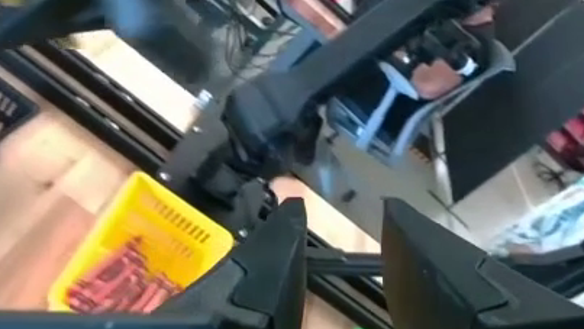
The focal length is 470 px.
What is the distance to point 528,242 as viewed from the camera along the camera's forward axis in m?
2.73

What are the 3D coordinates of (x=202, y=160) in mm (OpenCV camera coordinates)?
(-104, -6, 551)

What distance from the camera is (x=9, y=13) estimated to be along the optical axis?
9.91 inches

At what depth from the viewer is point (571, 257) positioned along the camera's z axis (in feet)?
1.65

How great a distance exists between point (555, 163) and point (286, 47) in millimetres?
4164

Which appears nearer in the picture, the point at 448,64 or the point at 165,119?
the point at 165,119

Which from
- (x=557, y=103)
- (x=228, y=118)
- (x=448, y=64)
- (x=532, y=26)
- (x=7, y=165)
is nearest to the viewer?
(x=7, y=165)

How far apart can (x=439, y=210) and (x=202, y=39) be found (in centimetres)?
320.1

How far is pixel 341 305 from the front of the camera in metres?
0.59

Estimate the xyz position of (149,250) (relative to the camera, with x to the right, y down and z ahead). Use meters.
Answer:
(-0.135, 0.081, 0.456)

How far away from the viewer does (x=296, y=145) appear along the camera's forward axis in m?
0.49

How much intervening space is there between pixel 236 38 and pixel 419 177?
1643 mm

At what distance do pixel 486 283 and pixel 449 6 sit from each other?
42.3 centimetres

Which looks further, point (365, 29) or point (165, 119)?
point (165, 119)

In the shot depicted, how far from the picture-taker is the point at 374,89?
2.10 meters

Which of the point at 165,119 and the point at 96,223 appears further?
the point at 165,119

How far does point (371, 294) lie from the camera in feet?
2.08

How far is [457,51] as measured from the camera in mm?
1426

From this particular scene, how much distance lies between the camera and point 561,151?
15.297 feet

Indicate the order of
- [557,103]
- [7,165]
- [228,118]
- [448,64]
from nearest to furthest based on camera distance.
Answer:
[7,165] → [228,118] → [448,64] → [557,103]

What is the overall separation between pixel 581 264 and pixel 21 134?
23.16 inches

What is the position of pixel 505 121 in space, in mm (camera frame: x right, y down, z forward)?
(1570, -322, 3391)

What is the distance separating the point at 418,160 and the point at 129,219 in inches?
131.84
